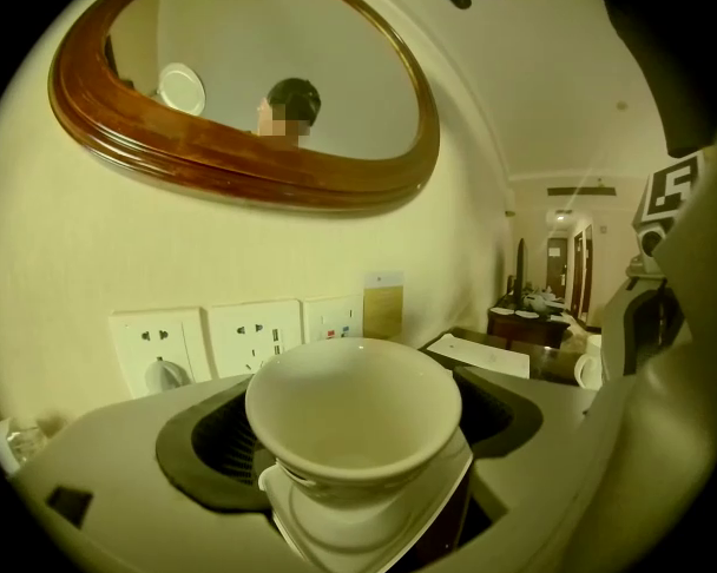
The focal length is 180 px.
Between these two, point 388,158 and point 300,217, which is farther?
point 388,158

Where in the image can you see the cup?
(355, 425)

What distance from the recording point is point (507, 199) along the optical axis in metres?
1.552

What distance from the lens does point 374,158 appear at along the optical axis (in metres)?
0.229

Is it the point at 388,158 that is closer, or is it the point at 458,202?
the point at 388,158

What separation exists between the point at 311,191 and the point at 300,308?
4.96 inches

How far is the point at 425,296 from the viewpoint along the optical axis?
381 millimetres

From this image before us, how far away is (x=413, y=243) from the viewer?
33.4 centimetres

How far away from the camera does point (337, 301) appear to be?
227mm

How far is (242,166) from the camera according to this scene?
12.0 centimetres

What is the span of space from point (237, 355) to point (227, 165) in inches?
6.83

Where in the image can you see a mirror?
[249,94]

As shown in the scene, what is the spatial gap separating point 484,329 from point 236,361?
3.948 ft

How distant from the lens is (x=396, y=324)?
32.0 centimetres

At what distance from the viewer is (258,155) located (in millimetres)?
127

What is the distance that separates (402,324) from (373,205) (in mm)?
221

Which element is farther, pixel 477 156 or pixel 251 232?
pixel 477 156

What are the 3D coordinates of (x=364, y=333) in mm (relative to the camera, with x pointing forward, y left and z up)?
(267, -10, -71)

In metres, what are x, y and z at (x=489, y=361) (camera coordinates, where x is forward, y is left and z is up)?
(0.299, -0.267, -0.153)
